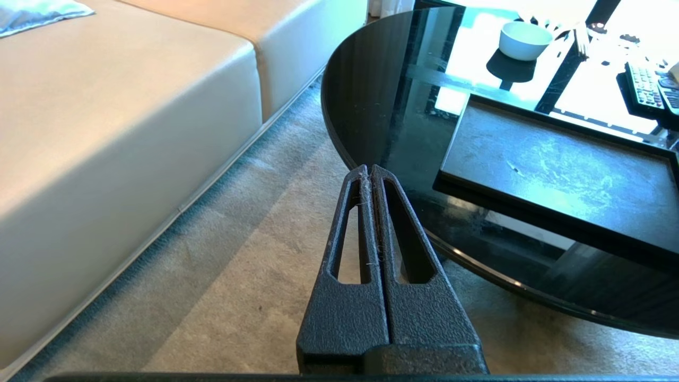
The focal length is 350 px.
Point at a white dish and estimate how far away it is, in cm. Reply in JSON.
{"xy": [527, 37], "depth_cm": 83.0}
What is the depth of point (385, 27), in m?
0.876
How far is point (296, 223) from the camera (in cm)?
100.7
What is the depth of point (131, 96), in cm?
63.8
